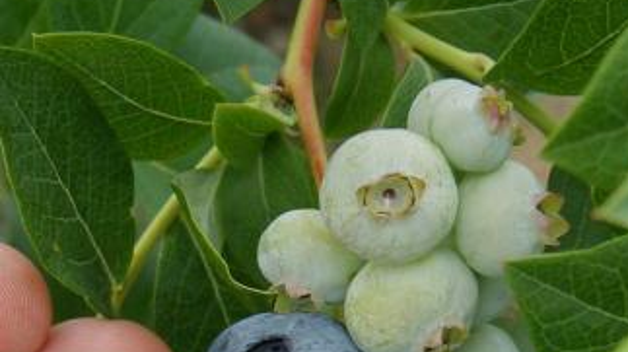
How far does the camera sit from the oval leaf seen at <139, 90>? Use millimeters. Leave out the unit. 257
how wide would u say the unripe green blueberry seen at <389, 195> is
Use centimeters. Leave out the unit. 1.4
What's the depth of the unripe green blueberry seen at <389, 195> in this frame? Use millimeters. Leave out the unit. 217
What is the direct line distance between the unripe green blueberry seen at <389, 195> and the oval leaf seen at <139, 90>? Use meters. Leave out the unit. 0.052
